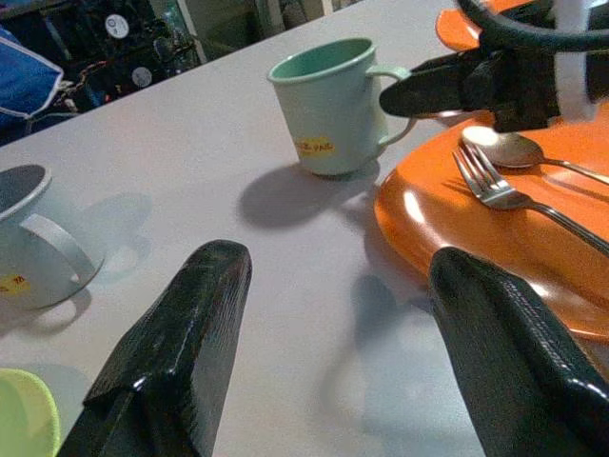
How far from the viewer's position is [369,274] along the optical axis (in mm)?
232

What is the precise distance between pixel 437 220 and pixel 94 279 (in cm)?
25.0

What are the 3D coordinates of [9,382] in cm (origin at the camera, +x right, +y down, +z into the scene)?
(-16.1, 8.2, 20.6)

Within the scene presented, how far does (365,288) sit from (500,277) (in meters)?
0.152

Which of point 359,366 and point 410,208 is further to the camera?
point 410,208

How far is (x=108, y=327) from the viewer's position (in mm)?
250

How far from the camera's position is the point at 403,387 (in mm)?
176

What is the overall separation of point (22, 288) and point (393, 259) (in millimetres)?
241

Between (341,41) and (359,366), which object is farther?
(341,41)

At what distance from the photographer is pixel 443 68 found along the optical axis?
202mm

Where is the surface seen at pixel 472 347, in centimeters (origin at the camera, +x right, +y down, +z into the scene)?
(3.4, 2.4, 7.9)

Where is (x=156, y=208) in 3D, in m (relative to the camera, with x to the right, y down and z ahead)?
(-0.137, -0.020, 0.346)

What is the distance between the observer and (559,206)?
236 millimetres

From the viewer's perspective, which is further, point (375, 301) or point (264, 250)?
point (264, 250)

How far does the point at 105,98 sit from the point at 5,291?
76.6 cm

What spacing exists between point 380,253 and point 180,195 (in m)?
0.202

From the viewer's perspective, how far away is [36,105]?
64.5 cm

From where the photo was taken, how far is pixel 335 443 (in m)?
0.166

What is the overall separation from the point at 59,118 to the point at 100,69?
0.226 meters

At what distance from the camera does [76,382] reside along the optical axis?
22.3 cm

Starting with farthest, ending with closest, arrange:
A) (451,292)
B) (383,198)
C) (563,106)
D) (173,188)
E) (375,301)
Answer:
(173,188)
(383,198)
(375,301)
(563,106)
(451,292)

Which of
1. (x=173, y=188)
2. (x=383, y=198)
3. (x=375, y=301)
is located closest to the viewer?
(x=375, y=301)

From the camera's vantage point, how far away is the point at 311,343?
206mm
